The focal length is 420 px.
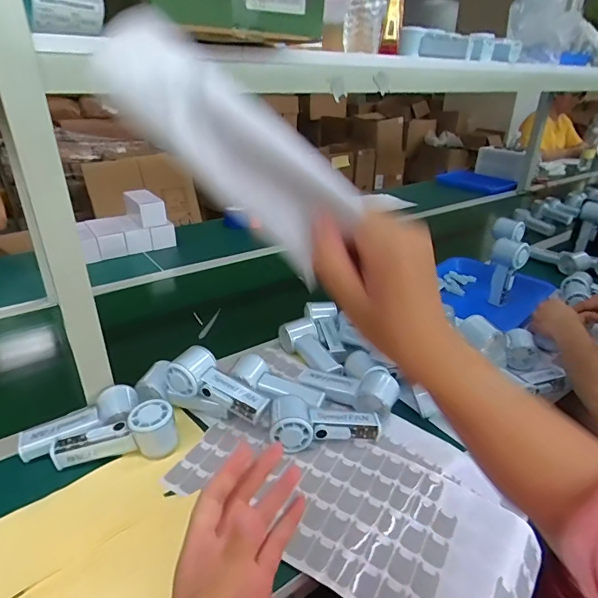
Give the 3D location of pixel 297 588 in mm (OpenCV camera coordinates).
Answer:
(-1, 308, 452)

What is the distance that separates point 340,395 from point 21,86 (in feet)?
1.797

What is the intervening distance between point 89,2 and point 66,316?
365mm

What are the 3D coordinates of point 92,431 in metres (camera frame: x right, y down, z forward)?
(-0.275, 0.176, 0.565)

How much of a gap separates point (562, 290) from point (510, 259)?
19.2 cm

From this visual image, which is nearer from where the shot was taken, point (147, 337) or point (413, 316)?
point (413, 316)

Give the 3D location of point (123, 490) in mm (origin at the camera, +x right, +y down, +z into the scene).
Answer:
(-224, 245, 542)

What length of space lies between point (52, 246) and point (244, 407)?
0.323 metres

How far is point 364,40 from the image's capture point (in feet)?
2.768

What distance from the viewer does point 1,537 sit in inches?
18.96

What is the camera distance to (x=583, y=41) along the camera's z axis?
1.419 m

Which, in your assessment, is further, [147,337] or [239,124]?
[147,337]

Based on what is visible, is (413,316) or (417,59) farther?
(417,59)

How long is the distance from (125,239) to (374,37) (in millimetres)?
837

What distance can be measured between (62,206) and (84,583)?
0.409m

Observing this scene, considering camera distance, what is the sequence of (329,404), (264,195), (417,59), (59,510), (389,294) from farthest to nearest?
(417,59) > (329,404) > (59,510) > (264,195) > (389,294)

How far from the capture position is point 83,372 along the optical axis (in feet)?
1.955

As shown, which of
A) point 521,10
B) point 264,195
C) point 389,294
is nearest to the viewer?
point 389,294

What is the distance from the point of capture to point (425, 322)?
24.5 centimetres

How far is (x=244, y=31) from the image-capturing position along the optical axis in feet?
1.690

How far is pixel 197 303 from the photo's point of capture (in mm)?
987

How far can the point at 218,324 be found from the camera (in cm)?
99.6

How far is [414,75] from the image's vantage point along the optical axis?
38.15 inches
